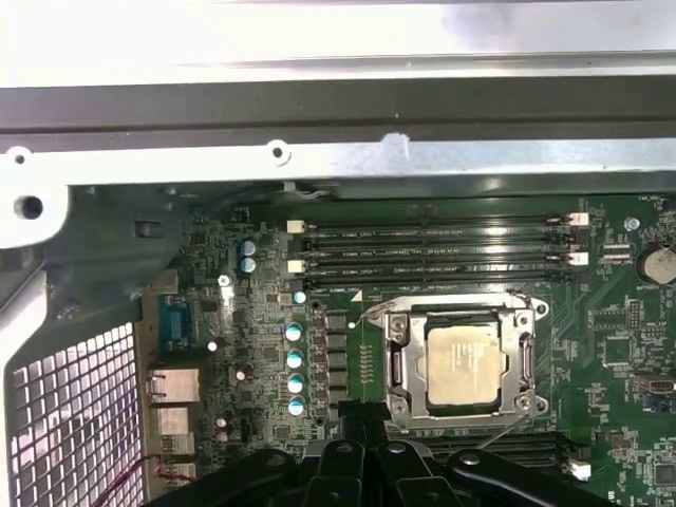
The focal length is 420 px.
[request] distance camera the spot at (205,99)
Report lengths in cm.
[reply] About 8.0 centimetres.
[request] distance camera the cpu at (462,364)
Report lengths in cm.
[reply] About 23.0 centimetres.
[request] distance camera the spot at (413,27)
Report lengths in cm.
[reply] About 24.4 centimetres.
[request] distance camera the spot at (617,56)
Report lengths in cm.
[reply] About 24.9 centimetres.
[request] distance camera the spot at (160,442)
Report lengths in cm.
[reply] About 21.7 centimetres.
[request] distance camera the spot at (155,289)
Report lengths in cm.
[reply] About 20.8 centimetres.
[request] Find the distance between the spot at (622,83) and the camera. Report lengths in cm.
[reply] I'd estimate 8.2 centimetres.
